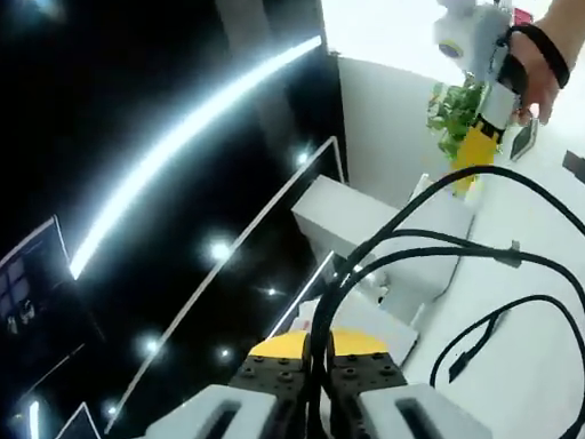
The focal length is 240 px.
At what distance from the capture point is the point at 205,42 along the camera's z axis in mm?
1632

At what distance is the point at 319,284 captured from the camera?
5761mm

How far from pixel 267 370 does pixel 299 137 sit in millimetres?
3385

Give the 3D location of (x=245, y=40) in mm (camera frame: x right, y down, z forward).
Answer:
(-527, -1753, 1881)

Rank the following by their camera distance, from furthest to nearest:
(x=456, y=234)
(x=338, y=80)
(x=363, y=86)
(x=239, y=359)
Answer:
(x=239, y=359)
(x=338, y=80)
(x=363, y=86)
(x=456, y=234)

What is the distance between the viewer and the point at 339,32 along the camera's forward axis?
7.312 feet

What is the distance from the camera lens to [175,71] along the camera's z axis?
1614mm

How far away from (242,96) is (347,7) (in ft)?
5.21

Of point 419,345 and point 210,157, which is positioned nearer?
point 419,345

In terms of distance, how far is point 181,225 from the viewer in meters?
2.52

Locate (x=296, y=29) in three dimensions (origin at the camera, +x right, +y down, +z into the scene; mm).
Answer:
(-25, -2198, 2164)

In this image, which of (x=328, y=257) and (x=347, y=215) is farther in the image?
(x=328, y=257)

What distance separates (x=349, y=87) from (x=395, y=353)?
3.25 metres

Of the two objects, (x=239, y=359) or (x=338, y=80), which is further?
(x=239, y=359)

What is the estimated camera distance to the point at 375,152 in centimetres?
360.2

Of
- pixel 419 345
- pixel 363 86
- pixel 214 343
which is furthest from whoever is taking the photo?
pixel 214 343

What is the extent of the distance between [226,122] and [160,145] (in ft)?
3.14

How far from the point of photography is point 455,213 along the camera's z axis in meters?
0.70

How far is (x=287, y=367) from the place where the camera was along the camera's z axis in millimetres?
73

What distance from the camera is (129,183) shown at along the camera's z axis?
147.4 centimetres

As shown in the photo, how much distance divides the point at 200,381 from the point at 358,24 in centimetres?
625.7

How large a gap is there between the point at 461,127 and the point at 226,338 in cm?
458.1

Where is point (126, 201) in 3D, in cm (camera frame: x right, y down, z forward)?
(-126.1, -12.2, 150.1)
